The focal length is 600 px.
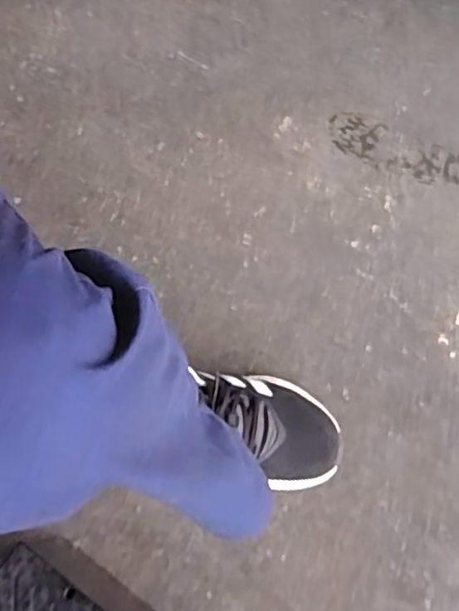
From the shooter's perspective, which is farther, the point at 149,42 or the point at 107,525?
the point at 149,42

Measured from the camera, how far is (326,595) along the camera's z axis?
2.172 ft

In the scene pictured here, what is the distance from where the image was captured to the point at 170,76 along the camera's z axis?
2.925 feet

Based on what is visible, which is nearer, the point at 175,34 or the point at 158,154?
the point at 158,154

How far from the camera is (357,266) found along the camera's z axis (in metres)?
0.775

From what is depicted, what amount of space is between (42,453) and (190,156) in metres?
0.658

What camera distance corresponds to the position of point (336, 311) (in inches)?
29.82

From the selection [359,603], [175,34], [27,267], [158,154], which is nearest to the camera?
[27,267]

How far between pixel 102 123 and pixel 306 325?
430 mm

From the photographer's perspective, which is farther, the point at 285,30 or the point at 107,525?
the point at 285,30

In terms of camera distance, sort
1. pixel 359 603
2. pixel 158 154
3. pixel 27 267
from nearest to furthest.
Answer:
pixel 27 267
pixel 359 603
pixel 158 154

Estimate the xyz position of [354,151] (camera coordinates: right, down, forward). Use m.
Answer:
(0.185, -0.229, 0.837)

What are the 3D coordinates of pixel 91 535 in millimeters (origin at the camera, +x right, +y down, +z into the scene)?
(-135, 222, 698)

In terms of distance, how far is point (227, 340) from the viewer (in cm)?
75.1

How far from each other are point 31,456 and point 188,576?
474mm

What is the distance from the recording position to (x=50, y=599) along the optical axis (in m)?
0.537

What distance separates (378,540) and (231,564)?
152mm

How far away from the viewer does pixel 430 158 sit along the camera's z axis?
82.6 centimetres

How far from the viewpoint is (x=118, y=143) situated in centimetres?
86.6

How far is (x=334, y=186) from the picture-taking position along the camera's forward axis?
2.678 ft

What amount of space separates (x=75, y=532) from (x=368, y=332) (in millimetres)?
383

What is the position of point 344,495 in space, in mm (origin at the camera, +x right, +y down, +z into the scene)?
(129, 195, 691)
